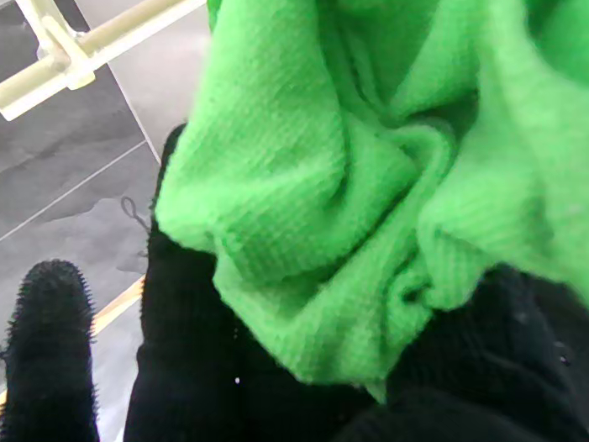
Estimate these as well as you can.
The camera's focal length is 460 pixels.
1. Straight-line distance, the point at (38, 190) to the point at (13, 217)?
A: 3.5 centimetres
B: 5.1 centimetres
A
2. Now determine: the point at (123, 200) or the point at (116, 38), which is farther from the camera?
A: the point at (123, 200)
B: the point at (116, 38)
A
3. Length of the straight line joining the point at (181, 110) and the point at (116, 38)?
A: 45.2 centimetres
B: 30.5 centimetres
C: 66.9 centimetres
B
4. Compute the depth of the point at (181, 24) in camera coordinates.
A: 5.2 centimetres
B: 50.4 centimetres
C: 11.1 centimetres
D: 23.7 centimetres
B
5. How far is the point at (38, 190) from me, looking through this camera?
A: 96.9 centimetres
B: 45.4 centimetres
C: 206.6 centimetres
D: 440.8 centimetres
B
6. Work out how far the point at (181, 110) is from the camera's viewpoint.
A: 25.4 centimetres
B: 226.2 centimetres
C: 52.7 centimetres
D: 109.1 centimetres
C
